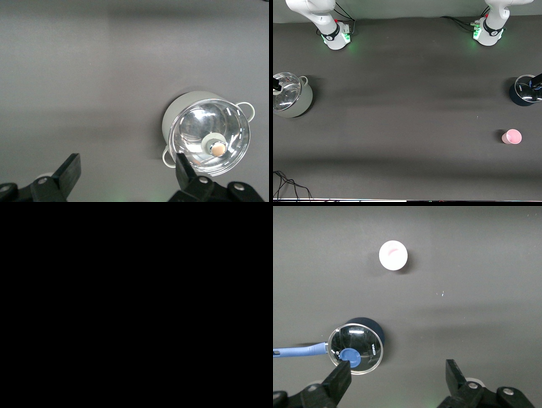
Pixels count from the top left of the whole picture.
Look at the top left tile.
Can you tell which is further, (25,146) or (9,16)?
(25,146)

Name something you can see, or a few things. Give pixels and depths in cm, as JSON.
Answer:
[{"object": "white pot", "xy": [185, 109], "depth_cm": 45.6}]

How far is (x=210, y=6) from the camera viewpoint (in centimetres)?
51.5

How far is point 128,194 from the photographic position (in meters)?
0.68

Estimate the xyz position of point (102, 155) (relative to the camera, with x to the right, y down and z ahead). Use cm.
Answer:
(-13.0, 21.0, 63.4)

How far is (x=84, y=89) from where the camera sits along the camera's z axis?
22.60 inches

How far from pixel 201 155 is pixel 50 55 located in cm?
61.3

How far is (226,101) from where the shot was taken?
447 millimetres

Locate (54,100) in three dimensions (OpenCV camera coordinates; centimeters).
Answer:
(-29.4, -0.5, 58.3)

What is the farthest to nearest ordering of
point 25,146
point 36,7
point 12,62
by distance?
point 25,146, point 12,62, point 36,7

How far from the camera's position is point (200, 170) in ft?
1.62

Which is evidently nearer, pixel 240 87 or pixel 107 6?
pixel 107 6

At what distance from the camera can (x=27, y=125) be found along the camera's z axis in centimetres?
60.3

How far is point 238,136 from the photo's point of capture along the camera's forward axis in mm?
505

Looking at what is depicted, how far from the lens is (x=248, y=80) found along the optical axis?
0.57 metres

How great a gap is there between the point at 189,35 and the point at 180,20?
0.06 meters

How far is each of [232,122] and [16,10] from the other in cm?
77.8

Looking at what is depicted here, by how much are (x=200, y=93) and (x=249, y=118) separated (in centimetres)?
15.5
